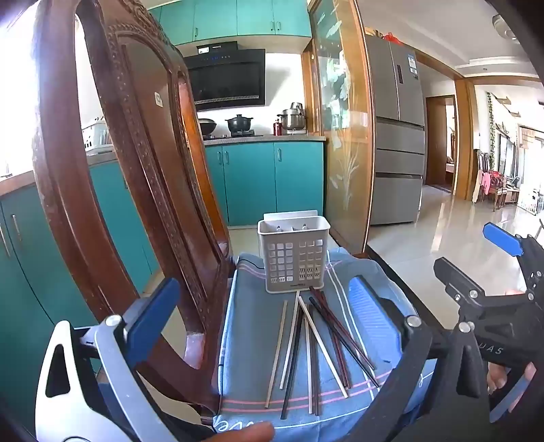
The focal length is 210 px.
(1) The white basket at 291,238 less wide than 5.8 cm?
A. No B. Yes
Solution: A
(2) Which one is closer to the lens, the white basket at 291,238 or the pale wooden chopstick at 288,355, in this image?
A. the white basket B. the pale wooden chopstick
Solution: B
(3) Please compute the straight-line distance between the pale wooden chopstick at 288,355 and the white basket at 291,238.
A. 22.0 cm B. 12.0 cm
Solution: A
